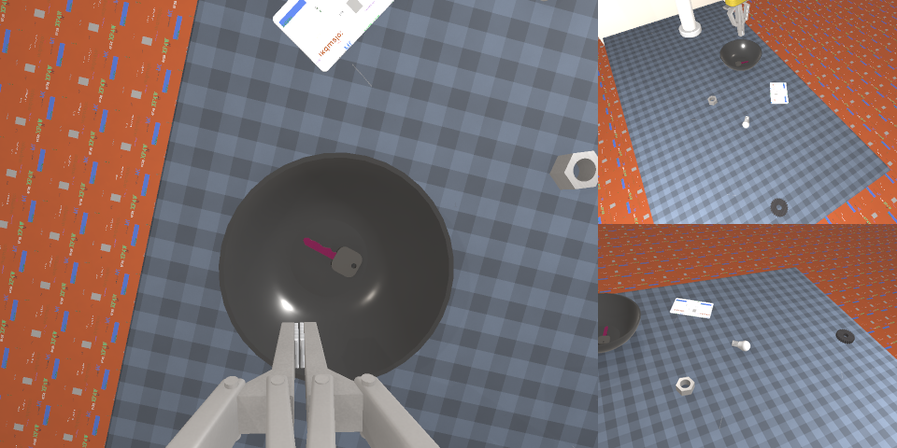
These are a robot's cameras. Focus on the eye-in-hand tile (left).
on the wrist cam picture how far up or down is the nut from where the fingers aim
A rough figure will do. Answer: Up: 3 in
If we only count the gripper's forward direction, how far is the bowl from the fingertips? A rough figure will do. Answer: 4 in
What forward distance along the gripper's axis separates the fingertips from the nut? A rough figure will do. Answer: 4 in
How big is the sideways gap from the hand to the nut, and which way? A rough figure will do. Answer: Right: 8 in
